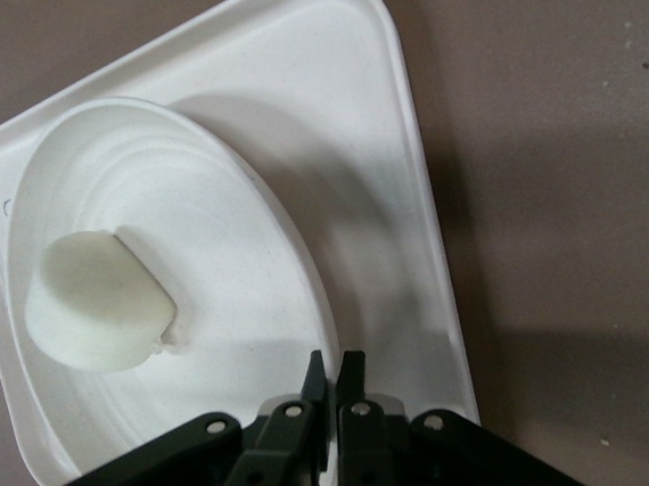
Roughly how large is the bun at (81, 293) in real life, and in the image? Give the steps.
True size ≈ 6.1 cm
Edge pixels: (44, 251), (142, 362)
Size in pixels = √((142 - 44)² + (362 - 251)²) = 148 px
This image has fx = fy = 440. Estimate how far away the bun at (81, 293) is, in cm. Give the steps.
Depth = focal length × true size / size in pixels = 440 × 6.1 / 148 = 18.1 cm
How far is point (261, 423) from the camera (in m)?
0.120
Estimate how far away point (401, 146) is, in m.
0.151
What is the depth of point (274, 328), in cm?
17.5
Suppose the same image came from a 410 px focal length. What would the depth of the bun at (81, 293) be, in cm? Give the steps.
Depth = focal length × true size / size in pixels = 410 × 6.1 / 148 = 16.9 cm
